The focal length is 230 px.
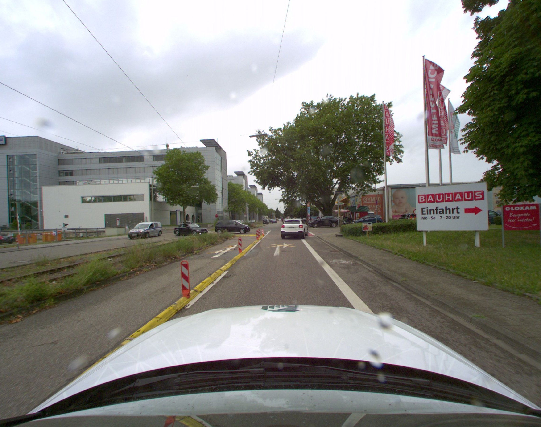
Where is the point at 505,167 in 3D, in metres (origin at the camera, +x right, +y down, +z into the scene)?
(11.45, -2.22, 10.82)

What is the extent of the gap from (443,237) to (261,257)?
1063cm

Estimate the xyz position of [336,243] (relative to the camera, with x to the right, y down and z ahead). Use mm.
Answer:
(3792, 1712, 13003)

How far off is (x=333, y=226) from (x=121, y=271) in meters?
28.5

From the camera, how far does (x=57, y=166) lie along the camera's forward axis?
7747 centimetres

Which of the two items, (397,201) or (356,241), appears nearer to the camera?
(356,241)

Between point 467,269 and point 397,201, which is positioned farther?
point 397,201

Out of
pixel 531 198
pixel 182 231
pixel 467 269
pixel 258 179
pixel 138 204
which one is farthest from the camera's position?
pixel 138 204

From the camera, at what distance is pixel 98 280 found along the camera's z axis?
5.94 m

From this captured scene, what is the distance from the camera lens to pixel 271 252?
34.8 feet

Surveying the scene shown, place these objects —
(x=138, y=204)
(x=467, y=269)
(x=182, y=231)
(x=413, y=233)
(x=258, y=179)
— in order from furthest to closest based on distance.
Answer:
(x=138, y=204), (x=258, y=179), (x=182, y=231), (x=413, y=233), (x=467, y=269)

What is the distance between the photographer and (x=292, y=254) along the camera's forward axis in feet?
33.0

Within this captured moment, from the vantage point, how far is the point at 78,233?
42535 millimetres

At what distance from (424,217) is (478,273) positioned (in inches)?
238

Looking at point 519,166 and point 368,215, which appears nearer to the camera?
point 519,166

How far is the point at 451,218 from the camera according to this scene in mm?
9835

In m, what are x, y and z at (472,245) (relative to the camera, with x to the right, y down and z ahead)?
(9.05, 1.42, 9.96)

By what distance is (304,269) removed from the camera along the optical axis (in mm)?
6941

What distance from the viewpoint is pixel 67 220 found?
50670 mm

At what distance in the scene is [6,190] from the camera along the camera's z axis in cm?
7212

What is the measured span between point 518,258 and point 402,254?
2.88 meters

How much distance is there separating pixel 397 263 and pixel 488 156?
945cm

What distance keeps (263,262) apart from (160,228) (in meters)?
23.1
